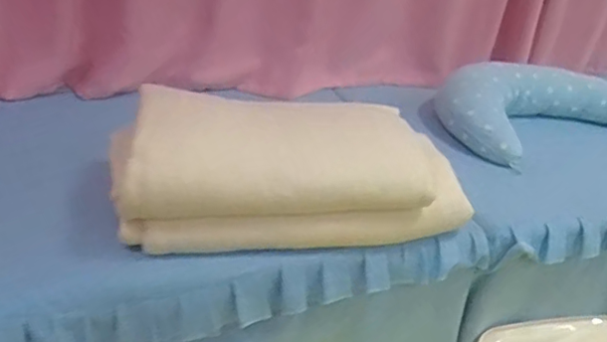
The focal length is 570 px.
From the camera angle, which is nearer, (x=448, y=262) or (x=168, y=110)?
(x=168, y=110)

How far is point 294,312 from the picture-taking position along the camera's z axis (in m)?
1.144

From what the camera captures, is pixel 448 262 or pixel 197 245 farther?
pixel 448 262

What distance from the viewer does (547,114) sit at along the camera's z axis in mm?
2087

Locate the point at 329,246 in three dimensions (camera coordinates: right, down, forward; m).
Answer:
(0.053, 0.151, 1.147)

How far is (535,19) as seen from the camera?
7.746ft

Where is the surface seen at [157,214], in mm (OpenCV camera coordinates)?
(-266, 79, 1040)

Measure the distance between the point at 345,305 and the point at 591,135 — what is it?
53.13 inches

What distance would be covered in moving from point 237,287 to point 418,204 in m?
0.401

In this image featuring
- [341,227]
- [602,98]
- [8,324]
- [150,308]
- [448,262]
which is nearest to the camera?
[8,324]

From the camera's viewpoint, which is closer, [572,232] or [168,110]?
[168,110]

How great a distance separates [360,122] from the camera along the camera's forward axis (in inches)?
46.08

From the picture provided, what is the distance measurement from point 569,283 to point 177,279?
1073 millimetres

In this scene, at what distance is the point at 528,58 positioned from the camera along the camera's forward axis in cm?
245.0

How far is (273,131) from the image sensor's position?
109.7cm

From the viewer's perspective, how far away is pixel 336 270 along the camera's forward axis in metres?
1.167

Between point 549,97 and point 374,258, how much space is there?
122.8cm

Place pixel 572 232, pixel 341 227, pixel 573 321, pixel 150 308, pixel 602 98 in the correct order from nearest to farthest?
pixel 150 308, pixel 341 227, pixel 572 232, pixel 573 321, pixel 602 98

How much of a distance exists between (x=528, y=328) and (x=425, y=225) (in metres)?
0.600

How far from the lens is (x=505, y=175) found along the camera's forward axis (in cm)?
169.7

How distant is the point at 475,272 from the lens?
1.339 metres

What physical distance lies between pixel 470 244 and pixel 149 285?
714 millimetres

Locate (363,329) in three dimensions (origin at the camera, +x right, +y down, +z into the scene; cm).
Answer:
(13.9, 36.7, 131.7)
